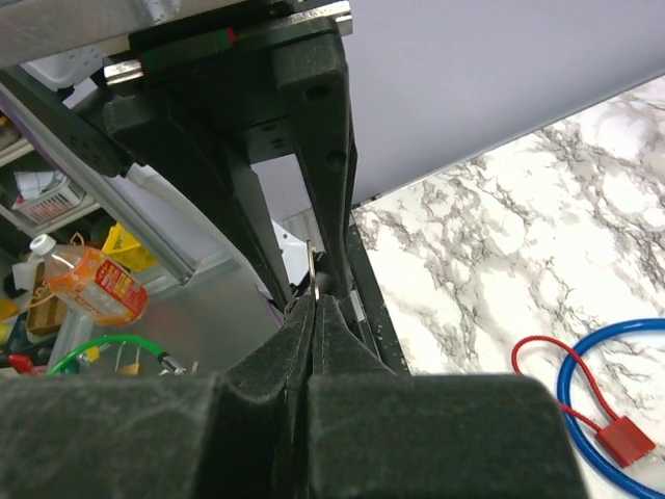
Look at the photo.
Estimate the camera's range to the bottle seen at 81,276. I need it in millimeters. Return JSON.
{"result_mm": 636}
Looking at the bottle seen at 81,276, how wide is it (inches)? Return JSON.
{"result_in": 3.9}
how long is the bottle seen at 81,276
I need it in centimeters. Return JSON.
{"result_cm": 20.2}
